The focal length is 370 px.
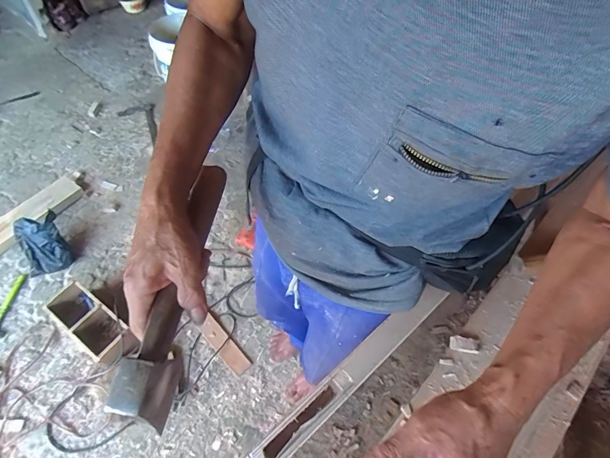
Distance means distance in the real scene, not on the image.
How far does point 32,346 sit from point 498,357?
140.5 cm

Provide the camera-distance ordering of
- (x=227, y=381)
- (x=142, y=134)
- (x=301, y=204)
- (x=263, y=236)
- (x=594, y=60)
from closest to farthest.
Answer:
(x=594, y=60), (x=301, y=204), (x=263, y=236), (x=227, y=381), (x=142, y=134)

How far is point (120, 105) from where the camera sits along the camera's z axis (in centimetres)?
192.7

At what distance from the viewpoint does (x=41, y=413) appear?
1099 mm

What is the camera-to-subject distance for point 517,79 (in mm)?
192

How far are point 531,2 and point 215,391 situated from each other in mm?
1213

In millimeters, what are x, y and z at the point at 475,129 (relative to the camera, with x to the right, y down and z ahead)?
(101, -59, 221)

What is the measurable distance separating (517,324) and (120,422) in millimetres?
1148

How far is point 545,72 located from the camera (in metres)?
0.19

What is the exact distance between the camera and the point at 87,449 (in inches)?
41.34

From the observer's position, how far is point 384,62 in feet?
0.71

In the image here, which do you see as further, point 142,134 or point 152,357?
point 142,134

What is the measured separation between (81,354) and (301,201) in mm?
1167

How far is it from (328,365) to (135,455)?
732 millimetres

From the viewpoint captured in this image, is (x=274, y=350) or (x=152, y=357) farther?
(x=274, y=350)

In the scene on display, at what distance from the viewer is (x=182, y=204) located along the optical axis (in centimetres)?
38.0

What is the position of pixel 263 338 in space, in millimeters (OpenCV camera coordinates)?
(-139, 368, 1247)

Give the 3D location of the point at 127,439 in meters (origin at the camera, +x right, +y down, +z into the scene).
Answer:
(-0.508, 0.601, 1.063)

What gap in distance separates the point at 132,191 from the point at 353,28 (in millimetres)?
1570

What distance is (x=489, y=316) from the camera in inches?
22.65

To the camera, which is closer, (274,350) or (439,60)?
(439,60)

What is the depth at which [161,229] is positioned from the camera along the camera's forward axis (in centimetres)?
35.5

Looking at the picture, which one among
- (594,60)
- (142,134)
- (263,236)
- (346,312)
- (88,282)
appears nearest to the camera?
(594,60)
